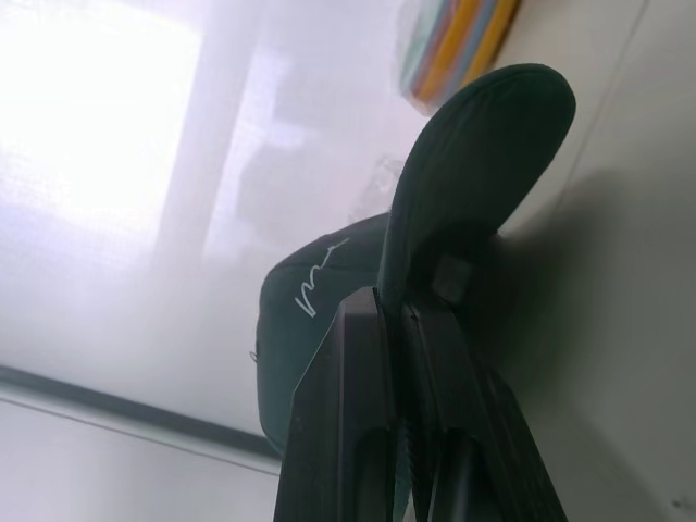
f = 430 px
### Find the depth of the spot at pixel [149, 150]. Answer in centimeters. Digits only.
65.9

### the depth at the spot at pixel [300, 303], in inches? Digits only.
6.6

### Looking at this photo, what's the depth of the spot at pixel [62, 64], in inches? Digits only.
24.0

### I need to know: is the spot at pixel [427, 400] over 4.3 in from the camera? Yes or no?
no

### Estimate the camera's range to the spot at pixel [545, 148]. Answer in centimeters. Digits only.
12.3

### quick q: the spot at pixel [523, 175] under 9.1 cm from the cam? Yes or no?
no

